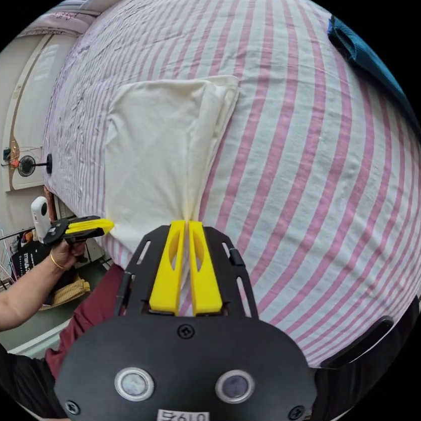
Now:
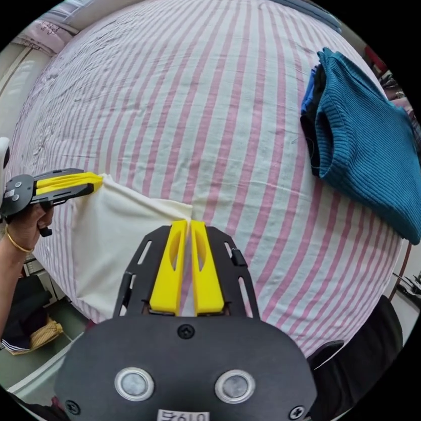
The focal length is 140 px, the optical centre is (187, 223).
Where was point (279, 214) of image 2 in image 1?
[334, 94]
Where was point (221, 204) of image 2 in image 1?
[272, 81]
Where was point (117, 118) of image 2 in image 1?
[159, 46]
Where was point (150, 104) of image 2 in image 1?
[190, 31]
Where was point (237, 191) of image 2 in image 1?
[286, 72]
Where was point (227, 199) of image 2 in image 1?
[277, 77]
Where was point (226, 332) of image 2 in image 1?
on the gripper
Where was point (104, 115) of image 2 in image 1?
[145, 49]
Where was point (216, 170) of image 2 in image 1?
[261, 58]
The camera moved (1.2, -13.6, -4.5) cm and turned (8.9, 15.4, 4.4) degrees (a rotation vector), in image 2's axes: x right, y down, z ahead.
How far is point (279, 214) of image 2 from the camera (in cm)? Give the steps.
Same point in image 1: (334, 94)
Lens distortion: too large to triangulate
Depth ≈ 16.8 cm
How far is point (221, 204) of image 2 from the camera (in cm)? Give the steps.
Same point in image 1: (272, 81)
Lens distortion: too large to triangulate
Depth ≈ 19.3 cm
